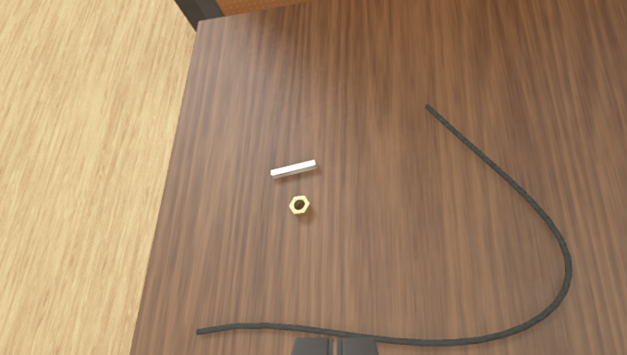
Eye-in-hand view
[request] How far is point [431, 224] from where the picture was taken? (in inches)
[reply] Looks like 15.9 in.
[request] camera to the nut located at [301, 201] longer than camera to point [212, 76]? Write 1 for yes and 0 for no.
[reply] 0
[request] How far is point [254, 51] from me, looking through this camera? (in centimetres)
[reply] 55.3 cm or so.
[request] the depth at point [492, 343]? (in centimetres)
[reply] Roughly 34.9 cm from the viewpoint.
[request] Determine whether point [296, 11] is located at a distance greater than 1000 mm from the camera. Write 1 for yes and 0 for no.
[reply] 0
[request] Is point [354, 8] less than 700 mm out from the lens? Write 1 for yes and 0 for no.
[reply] 1
